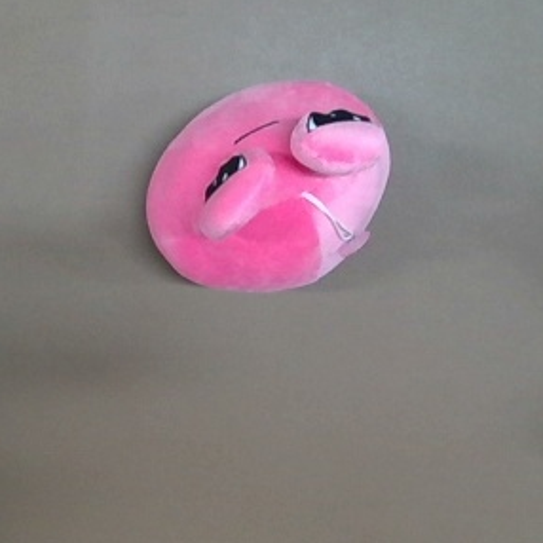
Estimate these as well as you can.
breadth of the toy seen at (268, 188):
182mm.
